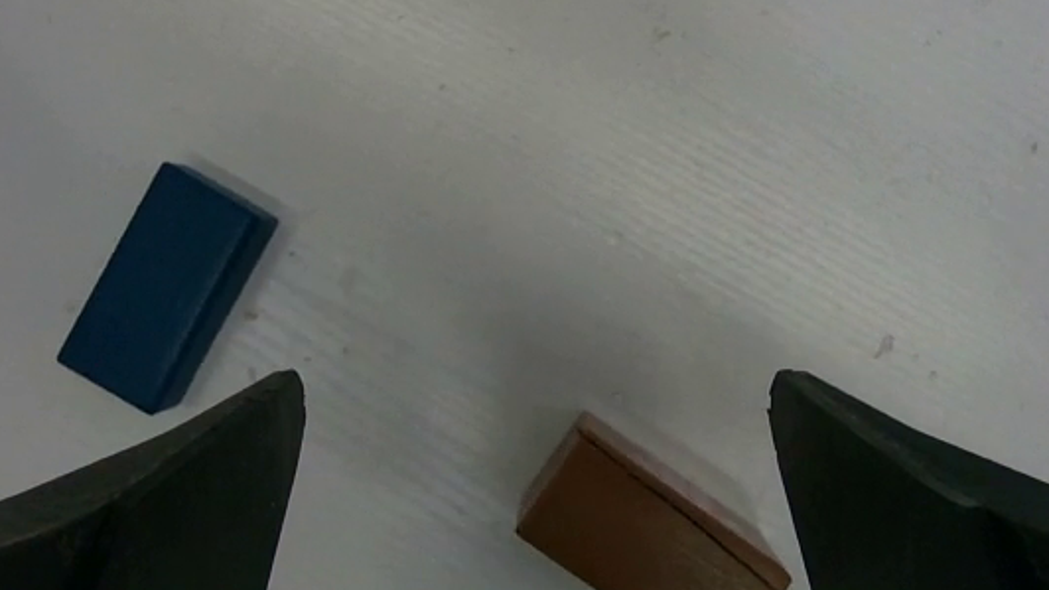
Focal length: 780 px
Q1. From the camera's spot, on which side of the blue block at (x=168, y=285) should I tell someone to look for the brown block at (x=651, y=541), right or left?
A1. Right

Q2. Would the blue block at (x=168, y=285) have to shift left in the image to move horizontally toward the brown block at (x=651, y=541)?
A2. No

